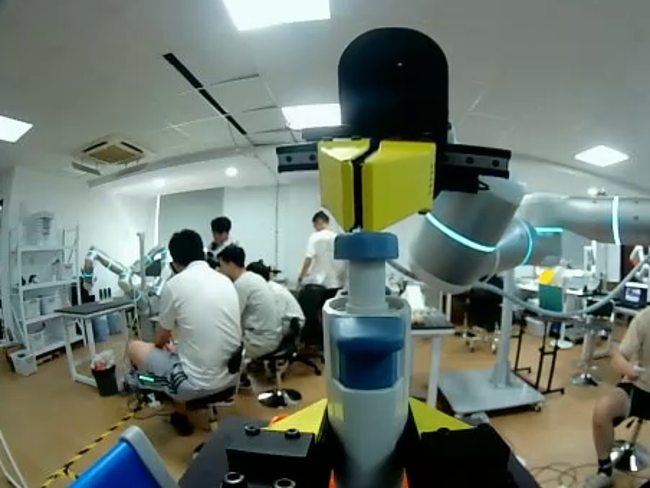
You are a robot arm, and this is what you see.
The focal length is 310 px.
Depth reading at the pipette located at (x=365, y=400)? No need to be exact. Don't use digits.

Seven centimetres

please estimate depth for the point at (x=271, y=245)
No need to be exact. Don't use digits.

Five hundred forty-seven centimetres

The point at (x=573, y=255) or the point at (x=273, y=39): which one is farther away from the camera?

The point at (x=573, y=255)

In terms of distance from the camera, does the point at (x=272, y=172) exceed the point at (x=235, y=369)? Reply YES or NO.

YES

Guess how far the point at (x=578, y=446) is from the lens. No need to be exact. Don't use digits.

One hundred nine centimetres

